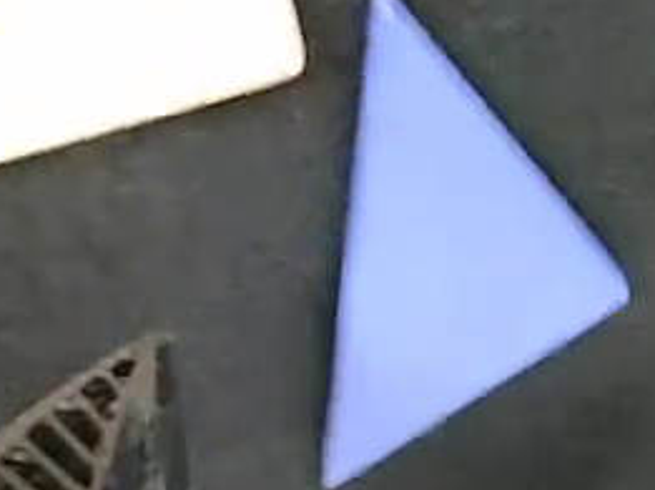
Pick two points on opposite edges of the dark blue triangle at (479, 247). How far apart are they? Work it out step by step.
Physical span ~ 3.4 cm
Edges: (345, 234), (615, 261)
Span in the image = sqrt((615 - 345)**2 + (261 - 234)**2) = 271 px
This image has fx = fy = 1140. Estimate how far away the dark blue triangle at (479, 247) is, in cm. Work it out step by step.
Distance from the camera = focal length * physical span / span in the image = 1140 * 3.4 / 271 = 14.3 cm
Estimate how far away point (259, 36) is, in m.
0.13
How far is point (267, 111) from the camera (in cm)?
13.7
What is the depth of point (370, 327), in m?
0.14
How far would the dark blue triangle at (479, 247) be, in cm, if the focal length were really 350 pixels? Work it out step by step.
Distance from the camera = focal length * physical span / span in the image = 350 * 3.4 / 271 = 4.4 cm
